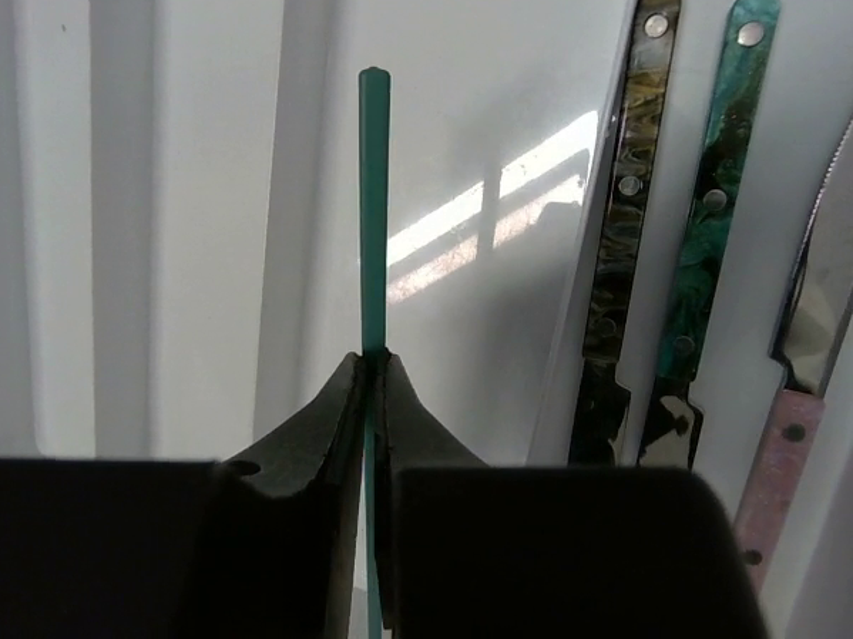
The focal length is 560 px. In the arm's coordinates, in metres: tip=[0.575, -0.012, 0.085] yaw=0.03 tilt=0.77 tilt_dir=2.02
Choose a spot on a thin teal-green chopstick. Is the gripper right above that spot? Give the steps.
Thin teal-green chopstick: pixel (373, 212)
Where the gripper would land: (443, 320)
Offset right in the picture ≈ 0.006 m (as if seen from straight overhead; perspective puts the point's pixel left of the landing spot)
Offset up in the picture ≈ 0.042 m
Picture right, in the arm's axes = (cos(yaw), sin(yaw)) = (cos(0.03), sin(0.03)) = (1.000, 0.030)
Picture up, in the arm's axes = (-sin(yaw), cos(yaw)) = (-0.030, 1.000)
Move = offset right × picture right + offset up × picture up = 0.006 × (1.000, 0.030) + 0.042 × (-0.030, 1.000) = (0.005, 0.042) m
Goal = tip + move = (0.575, -0.012) + (0.005, 0.042) = (0.580, 0.030) m
Distance to move = √(0.005² + 0.042²) = 0.042 m
Lined up (within 0.02 m)? 0.042 ≥ 0.02, so no
